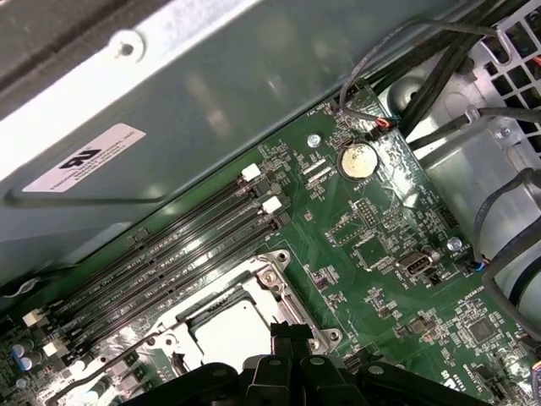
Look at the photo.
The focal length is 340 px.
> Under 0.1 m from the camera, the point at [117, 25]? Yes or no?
Yes.
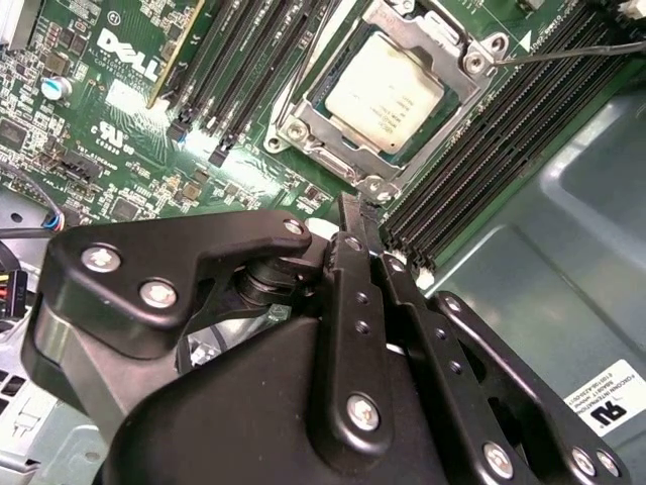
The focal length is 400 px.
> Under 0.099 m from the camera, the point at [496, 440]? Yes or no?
Yes.
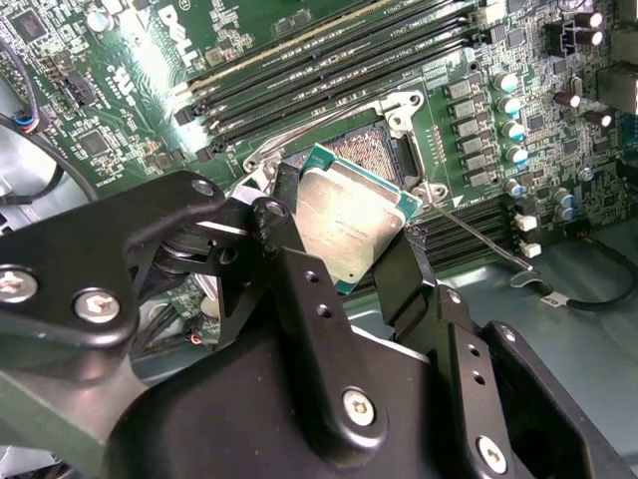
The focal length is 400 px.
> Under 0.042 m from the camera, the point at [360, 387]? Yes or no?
No.
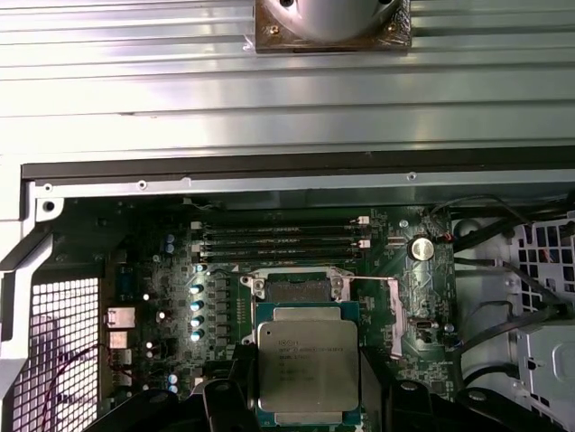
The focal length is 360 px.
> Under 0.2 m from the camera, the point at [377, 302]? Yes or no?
No.
